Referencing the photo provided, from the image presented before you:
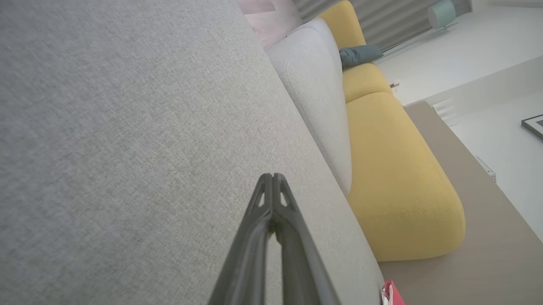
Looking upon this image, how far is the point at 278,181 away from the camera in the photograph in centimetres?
9.5

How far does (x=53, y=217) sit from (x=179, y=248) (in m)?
0.067

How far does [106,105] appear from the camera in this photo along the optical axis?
0.121m

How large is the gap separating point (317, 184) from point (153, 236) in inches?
10.66

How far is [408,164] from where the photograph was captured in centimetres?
82.3

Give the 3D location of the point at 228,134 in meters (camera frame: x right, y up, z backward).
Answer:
(-0.041, 0.026, -0.199)

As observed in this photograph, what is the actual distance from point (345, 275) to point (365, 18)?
3680mm

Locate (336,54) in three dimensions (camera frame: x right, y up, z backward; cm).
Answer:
(57.3, 95.2, -181.3)

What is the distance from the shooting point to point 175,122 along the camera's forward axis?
0.156m

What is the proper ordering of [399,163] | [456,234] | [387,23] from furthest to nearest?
[387,23]
[399,163]
[456,234]

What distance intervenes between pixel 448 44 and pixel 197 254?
3.175 m

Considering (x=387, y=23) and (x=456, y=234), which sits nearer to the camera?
(x=456, y=234)

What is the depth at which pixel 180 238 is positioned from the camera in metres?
0.136

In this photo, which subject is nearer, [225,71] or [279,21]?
[225,71]

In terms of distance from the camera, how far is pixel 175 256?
0.132 meters

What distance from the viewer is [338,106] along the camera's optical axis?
91.7 centimetres

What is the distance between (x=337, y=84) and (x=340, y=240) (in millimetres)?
994

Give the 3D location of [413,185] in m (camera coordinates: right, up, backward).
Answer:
(0.514, -0.086, -0.738)

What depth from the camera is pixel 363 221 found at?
29.94 inches

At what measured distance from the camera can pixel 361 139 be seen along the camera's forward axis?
1136mm

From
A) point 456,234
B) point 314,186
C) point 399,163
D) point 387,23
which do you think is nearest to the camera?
point 314,186

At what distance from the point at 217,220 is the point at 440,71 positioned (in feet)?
8.116

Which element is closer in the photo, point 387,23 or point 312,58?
point 312,58
